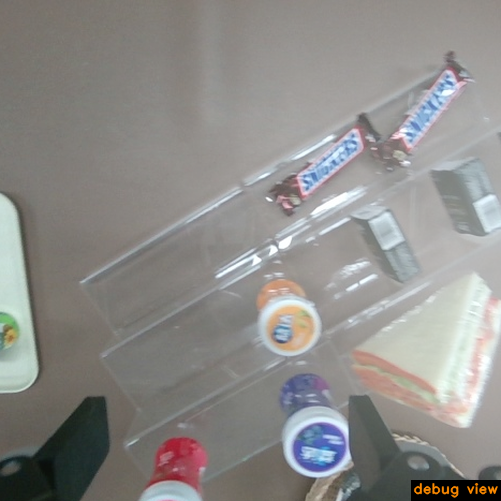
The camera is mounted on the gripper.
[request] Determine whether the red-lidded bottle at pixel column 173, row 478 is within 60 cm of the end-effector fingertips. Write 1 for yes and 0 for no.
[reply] 1
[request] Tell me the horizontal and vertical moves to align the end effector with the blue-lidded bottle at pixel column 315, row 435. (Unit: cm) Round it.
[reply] right 5 cm / down 11 cm
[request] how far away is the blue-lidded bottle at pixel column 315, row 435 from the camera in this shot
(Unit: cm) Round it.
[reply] 32 cm
